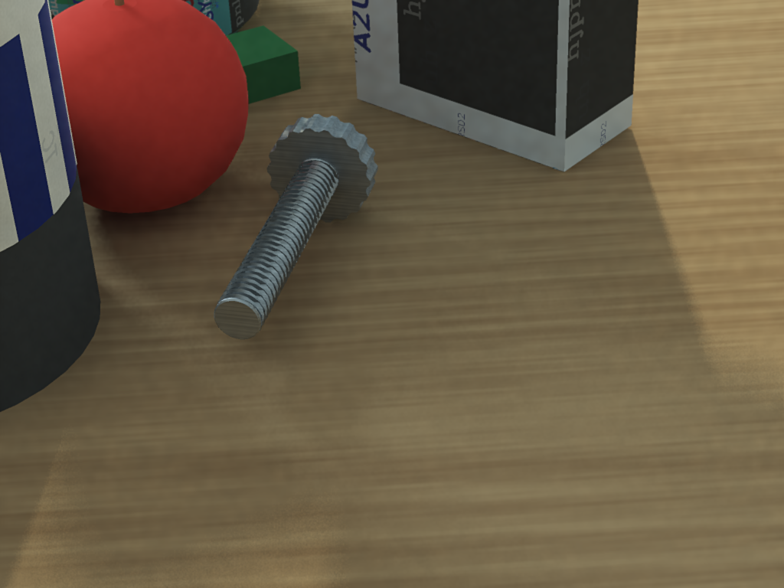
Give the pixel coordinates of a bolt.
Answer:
[311, 187]

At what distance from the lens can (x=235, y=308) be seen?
34.8 cm

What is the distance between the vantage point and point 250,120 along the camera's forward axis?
1.524 feet

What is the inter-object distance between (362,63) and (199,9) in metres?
0.064

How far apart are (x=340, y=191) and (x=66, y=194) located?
84 millimetres

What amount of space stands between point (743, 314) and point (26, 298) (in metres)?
0.171

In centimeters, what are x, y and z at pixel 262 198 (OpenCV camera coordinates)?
(-3.6, -2.7, 42.4)

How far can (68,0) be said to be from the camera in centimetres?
47.8

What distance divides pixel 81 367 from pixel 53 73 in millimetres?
71

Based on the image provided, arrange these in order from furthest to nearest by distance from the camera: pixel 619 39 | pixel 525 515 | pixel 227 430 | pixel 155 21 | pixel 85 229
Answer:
pixel 619 39 → pixel 155 21 → pixel 85 229 → pixel 227 430 → pixel 525 515

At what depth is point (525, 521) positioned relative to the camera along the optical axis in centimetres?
31.1

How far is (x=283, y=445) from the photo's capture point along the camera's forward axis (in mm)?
334

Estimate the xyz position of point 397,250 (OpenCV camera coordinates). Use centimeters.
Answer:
(0.2, -1.1, 39.9)

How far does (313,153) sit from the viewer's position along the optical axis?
1.315 ft

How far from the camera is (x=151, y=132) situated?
38.6cm

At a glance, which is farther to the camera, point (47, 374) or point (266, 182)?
point (266, 182)

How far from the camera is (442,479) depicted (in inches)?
12.70

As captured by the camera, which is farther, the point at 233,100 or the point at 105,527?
the point at 233,100
